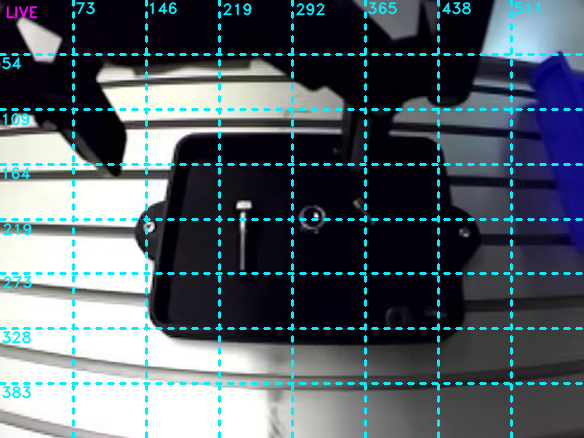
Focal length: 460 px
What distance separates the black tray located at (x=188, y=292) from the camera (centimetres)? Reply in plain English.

Somewhere near 29.2 cm.

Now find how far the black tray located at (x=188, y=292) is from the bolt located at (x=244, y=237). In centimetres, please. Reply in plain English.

Around 5.2 cm, point to point.

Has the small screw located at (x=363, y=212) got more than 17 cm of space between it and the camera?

Yes

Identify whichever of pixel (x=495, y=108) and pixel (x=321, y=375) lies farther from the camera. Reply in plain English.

Looks like pixel (x=495, y=108).

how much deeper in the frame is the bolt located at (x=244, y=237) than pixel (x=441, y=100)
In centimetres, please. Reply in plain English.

Roughly 18.5 cm farther from the camera.

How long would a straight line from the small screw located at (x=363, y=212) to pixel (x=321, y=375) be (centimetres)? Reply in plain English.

11.4 cm

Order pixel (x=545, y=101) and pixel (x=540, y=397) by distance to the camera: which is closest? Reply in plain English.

Pixel (x=540, y=397) is in front.

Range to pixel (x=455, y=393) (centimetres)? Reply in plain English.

Approximately 26.3 cm.

